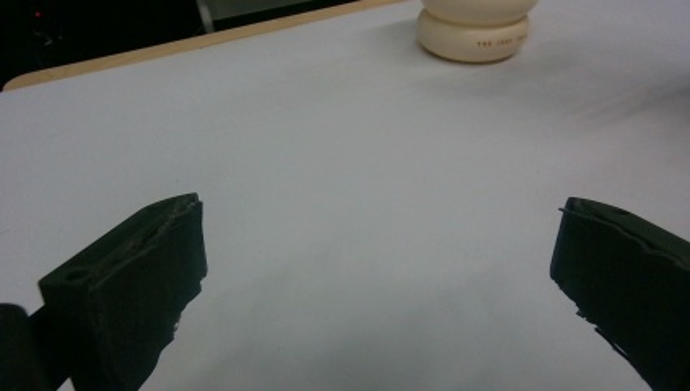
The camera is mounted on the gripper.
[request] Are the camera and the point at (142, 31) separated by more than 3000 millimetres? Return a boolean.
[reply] false
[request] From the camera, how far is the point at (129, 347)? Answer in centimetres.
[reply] roughly 6.3 centimetres
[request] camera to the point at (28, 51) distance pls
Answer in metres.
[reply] roughly 1.066 metres
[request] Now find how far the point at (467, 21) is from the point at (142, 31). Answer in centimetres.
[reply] roughly 159.6 centimetres
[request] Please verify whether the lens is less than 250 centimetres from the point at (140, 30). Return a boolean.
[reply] true
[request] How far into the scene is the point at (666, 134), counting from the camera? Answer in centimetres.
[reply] roughly 23.7 centimetres
